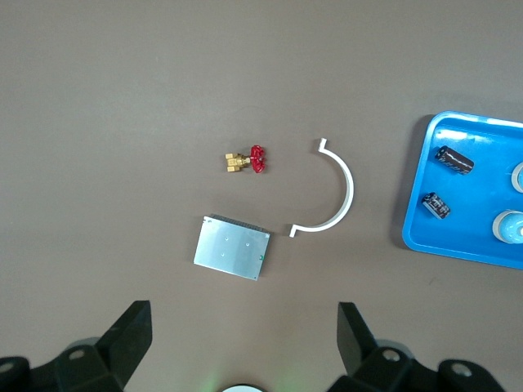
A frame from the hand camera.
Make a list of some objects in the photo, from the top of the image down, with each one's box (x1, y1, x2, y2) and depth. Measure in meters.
blue tray: [403, 111, 523, 270]; 0.594 m
white curved handle: [289, 138, 354, 238]; 0.602 m
black cylindrical capacitor: [436, 145, 474, 175]; 0.577 m
black cylindrical capacitor: [422, 192, 450, 220]; 0.590 m
silver metal box: [194, 215, 270, 280]; 0.609 m

